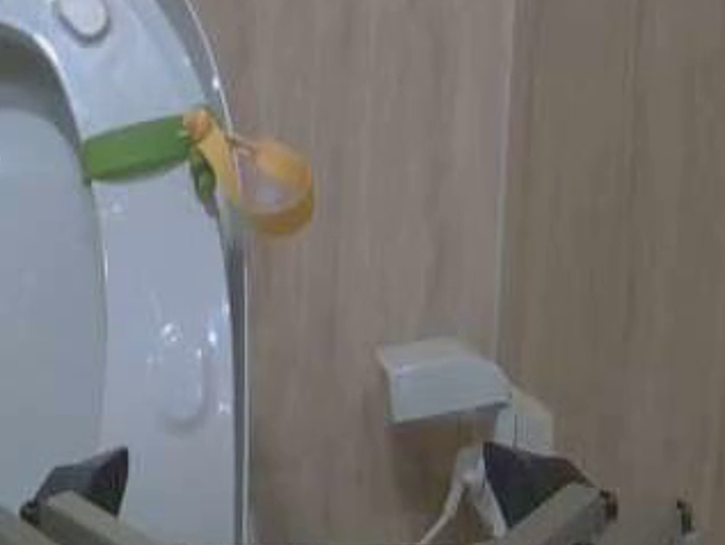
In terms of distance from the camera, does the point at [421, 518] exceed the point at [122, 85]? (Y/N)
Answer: Y
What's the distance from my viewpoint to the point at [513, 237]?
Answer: 32.6 inches
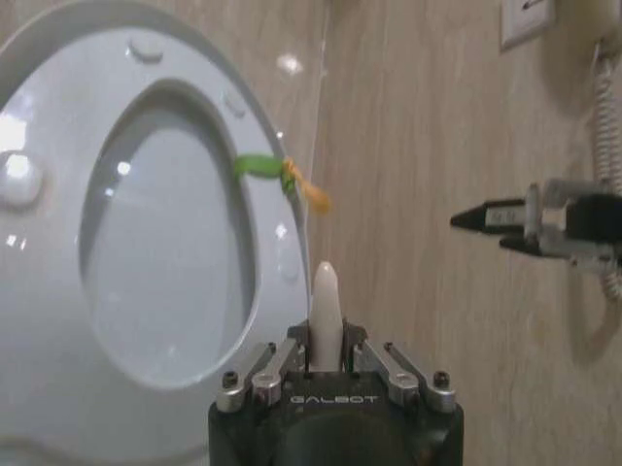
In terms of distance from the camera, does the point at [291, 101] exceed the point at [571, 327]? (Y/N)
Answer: Y
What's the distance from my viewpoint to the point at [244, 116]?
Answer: 19.8 inches
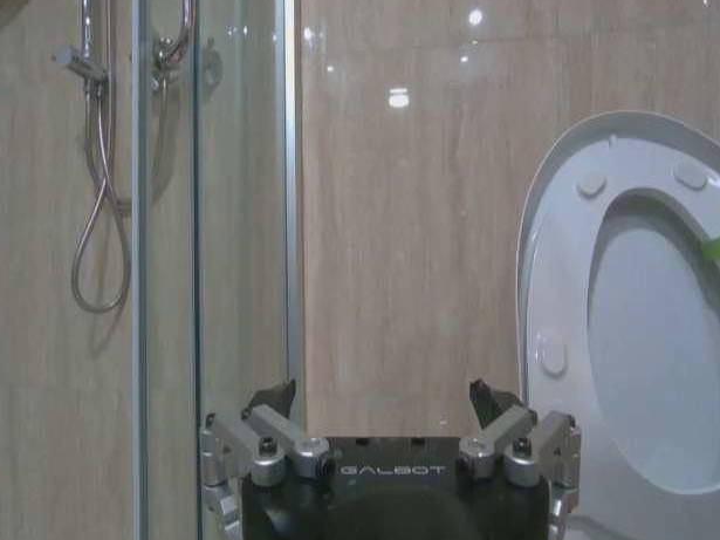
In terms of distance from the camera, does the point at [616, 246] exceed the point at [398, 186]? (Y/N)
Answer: N
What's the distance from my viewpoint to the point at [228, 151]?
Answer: 24.5 inches
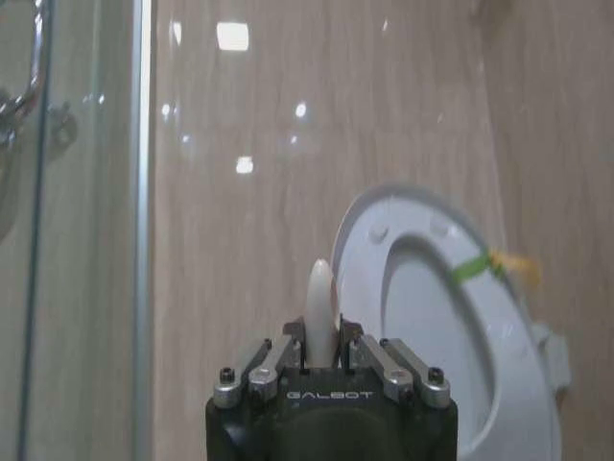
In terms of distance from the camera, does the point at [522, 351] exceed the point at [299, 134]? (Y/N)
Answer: N
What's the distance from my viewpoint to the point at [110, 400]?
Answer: 27.1 inches
